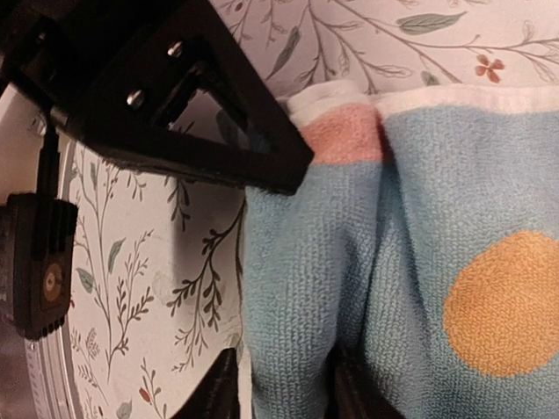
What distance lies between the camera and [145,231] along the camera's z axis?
0.527 ft

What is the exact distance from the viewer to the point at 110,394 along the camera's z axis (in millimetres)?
158

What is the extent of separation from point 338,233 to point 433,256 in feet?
0.094

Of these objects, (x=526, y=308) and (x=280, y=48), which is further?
(x=280, y=48)

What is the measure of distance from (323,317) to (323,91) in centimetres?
7.3

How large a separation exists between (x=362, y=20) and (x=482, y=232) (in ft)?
0.370

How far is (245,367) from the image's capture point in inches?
4.67

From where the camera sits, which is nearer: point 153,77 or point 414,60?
point 153,77

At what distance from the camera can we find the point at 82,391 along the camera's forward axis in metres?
0.175

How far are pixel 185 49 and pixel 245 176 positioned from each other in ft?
0.161

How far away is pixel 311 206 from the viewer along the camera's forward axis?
3.34 inches

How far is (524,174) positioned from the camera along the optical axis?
0.231 ft

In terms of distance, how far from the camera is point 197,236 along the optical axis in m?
0.142

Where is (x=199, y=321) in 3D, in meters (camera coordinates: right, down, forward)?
(-0.038, 0.054, 0.133)

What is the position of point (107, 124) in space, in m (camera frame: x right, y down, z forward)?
(-0.050, -0.024, 0.074)

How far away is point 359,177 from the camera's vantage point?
0.087m

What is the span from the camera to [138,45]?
0.246 ft

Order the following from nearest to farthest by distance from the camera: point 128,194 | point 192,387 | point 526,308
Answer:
point 526,308
point 192,387
point 128,194

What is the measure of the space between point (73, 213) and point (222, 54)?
0.081m

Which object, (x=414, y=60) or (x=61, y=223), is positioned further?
(x=414, y=60)

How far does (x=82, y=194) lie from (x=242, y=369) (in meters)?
0.187

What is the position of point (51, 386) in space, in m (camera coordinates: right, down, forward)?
(-0.228, 0.178, 0.202)

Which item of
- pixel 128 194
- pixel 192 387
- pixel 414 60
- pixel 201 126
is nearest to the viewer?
pixel 414 60
